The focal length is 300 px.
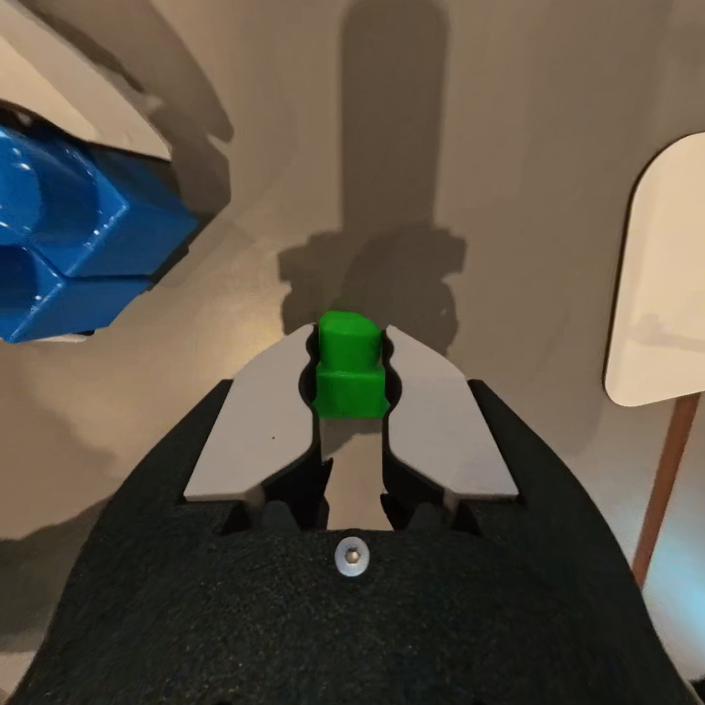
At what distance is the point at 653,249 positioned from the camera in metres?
0.176

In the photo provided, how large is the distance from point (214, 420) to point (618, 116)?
235mm

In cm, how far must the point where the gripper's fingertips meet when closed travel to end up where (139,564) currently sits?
10.9

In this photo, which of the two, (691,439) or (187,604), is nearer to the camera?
(187,604)

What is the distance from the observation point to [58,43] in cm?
7.2

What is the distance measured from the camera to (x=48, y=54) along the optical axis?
7.1cm

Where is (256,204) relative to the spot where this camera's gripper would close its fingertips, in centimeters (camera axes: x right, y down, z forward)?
(-4.8, -6.4, 0.6)

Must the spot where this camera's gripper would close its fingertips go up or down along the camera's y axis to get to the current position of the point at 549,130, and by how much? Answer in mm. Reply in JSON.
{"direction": "up", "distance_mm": 104}

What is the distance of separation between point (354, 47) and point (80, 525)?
1.062ft

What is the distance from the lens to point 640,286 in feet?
0.604

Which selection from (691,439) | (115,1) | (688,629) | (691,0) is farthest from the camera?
(688,629)

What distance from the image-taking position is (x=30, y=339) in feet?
0.326

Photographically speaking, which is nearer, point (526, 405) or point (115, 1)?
point (115, 1)

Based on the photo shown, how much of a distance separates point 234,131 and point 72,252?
3.66 inches

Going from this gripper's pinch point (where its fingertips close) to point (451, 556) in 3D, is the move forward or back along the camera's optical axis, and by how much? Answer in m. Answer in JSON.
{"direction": "back", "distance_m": 0.095}

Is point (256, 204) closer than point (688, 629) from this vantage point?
Yes

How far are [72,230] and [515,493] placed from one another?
0.416 ft

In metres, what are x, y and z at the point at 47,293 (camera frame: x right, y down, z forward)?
(-0.092, -0.018, 0.090)

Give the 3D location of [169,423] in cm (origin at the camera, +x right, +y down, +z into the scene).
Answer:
(-11.4, 4.4, 18.5)

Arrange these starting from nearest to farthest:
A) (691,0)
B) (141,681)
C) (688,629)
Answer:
(141,681), (691,0), (688,629)

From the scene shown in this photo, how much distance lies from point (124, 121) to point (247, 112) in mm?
69

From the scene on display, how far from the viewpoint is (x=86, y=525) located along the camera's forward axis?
0.668 ft

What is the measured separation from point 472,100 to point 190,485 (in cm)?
19.4

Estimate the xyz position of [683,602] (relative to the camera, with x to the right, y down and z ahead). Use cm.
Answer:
(37.2, 28.0, 33.2)

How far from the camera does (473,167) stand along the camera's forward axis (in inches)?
6.05

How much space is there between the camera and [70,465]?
186mm

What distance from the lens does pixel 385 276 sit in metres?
0.168
